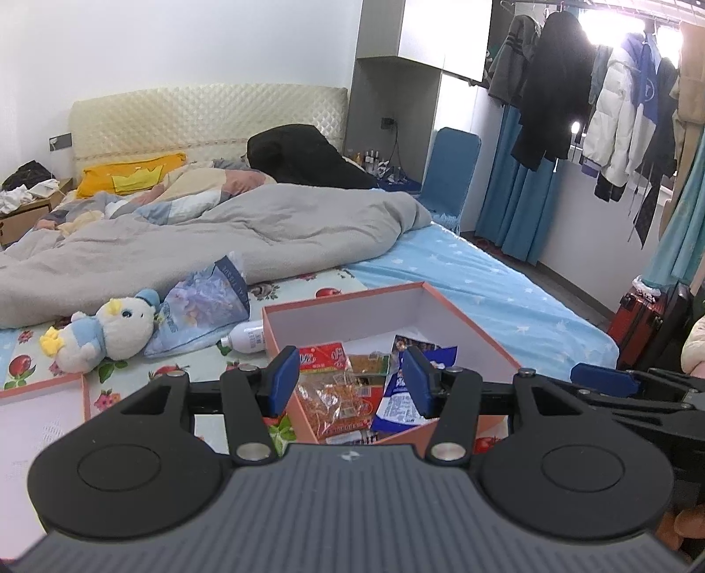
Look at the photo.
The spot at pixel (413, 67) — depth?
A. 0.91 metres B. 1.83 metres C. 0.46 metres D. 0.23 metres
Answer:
B
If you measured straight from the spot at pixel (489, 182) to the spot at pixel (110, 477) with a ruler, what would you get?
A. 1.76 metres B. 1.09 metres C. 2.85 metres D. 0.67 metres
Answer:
C
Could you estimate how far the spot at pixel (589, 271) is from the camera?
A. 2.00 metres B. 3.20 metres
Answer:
A
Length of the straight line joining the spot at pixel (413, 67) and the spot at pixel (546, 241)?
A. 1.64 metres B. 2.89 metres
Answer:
A
